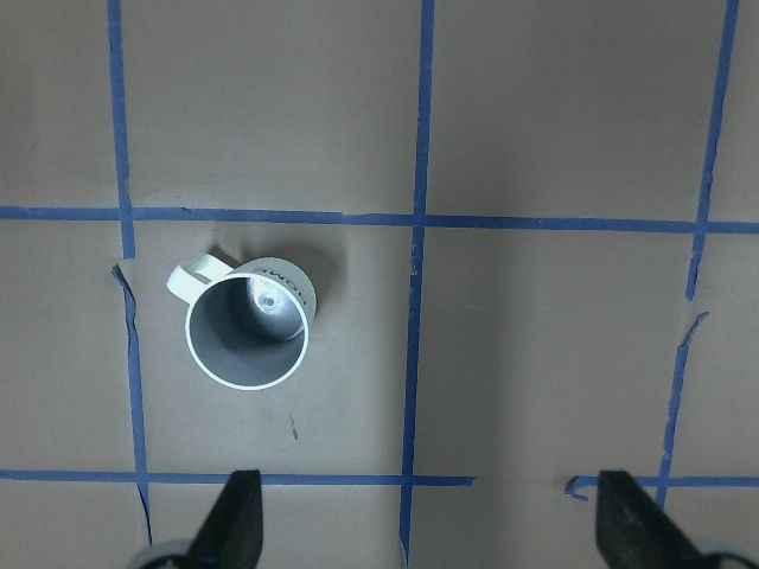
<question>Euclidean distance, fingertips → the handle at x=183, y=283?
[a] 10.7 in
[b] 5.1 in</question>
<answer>[a] 10.7 in</answer>
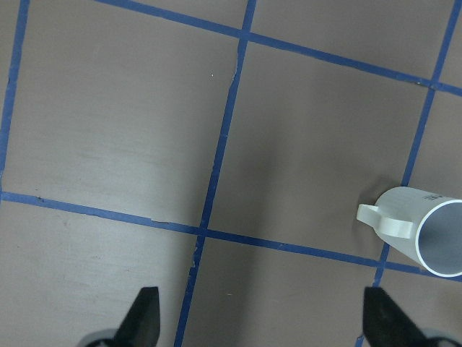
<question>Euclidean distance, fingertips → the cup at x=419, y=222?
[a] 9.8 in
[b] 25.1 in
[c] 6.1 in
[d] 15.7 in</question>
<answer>[a] 9.8 in</answer>
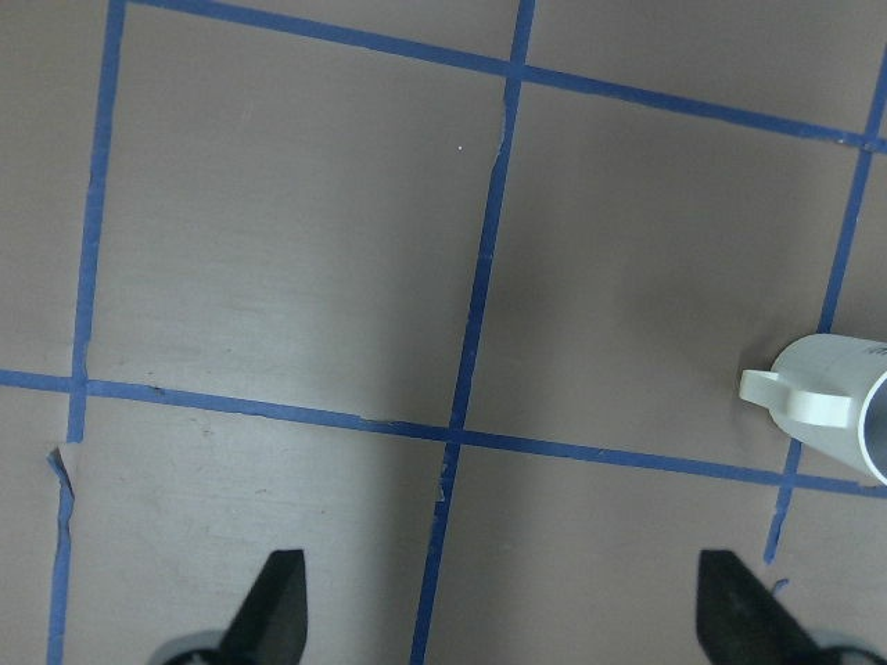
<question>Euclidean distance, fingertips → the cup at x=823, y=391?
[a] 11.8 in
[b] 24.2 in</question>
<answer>[a] 11.8 in</answer>
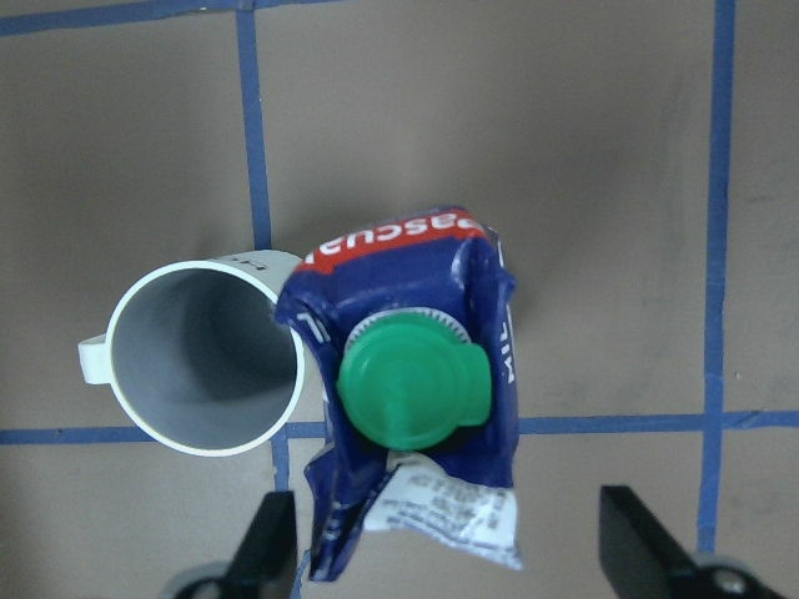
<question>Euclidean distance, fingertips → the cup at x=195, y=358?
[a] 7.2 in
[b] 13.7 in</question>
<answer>[a] 7.2 in</answer>
